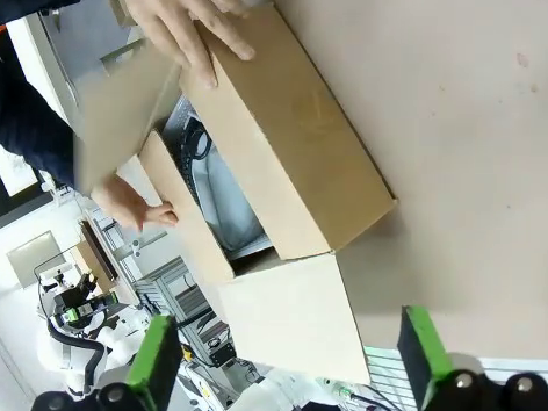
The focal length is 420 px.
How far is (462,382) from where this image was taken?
0.10 meters

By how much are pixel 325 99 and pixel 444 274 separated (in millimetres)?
235

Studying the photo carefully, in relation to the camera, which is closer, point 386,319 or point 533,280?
point 533,280

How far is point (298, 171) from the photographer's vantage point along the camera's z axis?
406 mm

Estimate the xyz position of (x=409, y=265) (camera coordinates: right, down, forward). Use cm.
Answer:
(16.4, 7.2, 49.3)

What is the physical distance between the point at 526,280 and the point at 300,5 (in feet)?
1.19

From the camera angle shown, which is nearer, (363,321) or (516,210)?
(516,210)

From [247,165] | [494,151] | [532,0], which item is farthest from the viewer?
[247,165]

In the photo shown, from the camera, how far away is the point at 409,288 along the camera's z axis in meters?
0.52

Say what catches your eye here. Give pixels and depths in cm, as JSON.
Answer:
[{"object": "box", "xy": [294, 146], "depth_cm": 40.9}]

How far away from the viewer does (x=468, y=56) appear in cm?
29.9

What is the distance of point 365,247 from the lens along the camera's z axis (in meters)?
0.55

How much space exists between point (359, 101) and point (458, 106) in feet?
0.39

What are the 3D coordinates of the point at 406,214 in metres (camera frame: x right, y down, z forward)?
(0.146, 0.010, 0.450)

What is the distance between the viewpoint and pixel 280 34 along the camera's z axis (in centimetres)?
43.4

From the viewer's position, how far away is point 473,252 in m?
0.40

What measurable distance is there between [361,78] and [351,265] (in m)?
0.29

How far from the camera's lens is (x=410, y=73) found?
35.6cm
